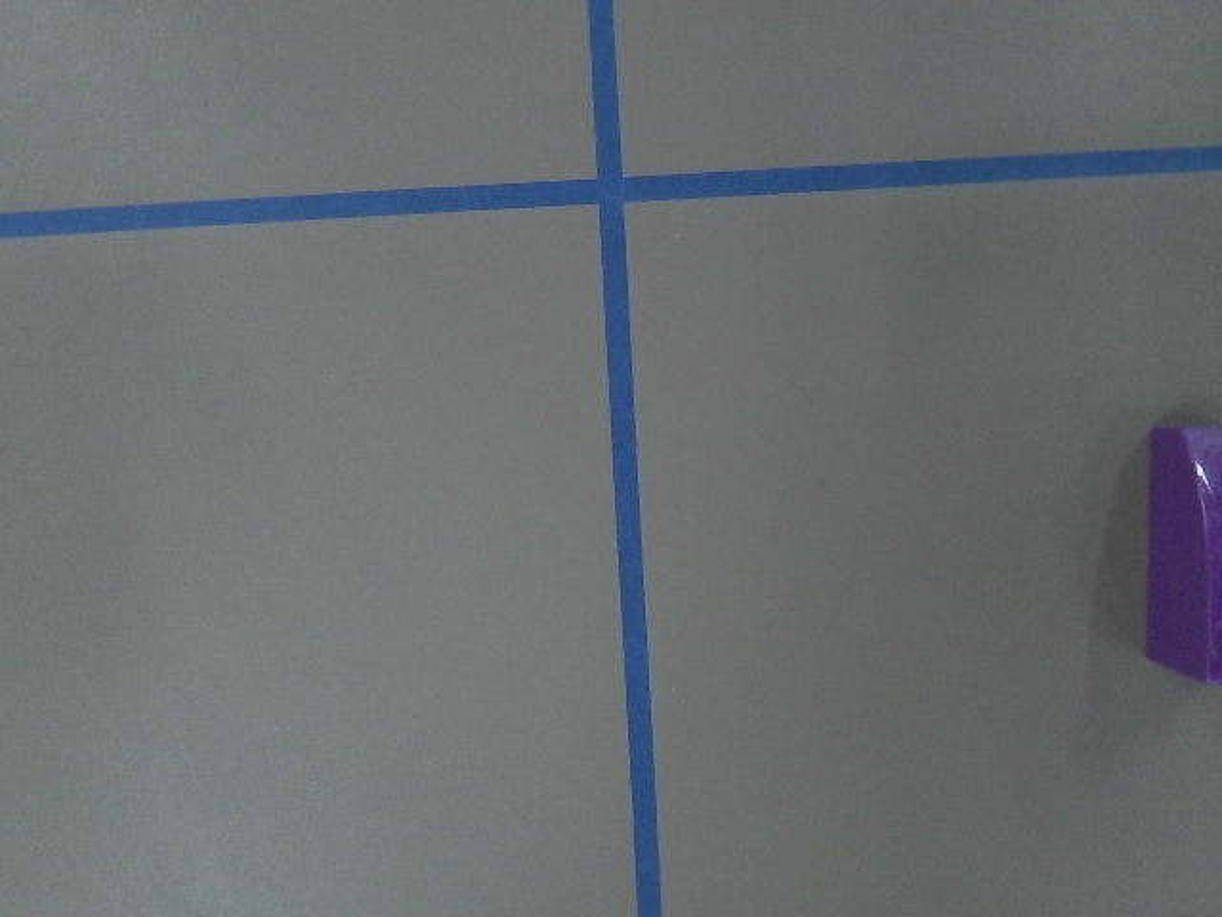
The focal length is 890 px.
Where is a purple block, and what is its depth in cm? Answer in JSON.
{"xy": [1186, 463], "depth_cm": 33.2}
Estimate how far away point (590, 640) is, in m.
0.357
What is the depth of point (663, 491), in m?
0.355
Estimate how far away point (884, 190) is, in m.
0.349
